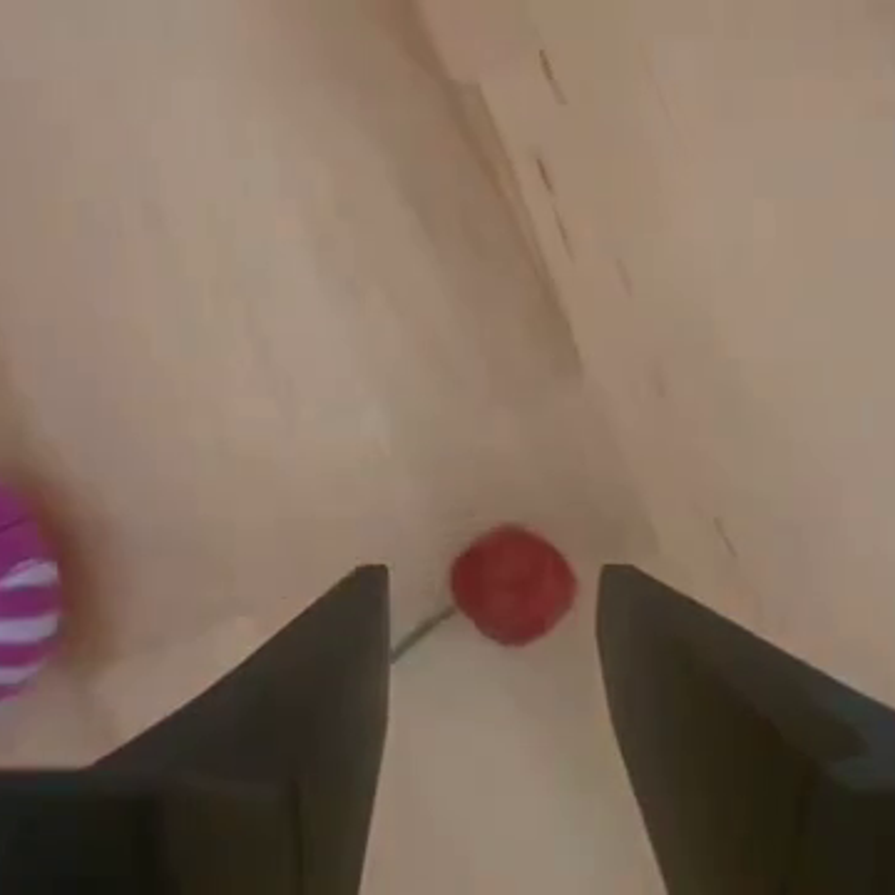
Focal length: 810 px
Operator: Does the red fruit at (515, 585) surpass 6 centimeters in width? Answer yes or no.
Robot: no
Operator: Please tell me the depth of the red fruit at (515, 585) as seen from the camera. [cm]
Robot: 16.9
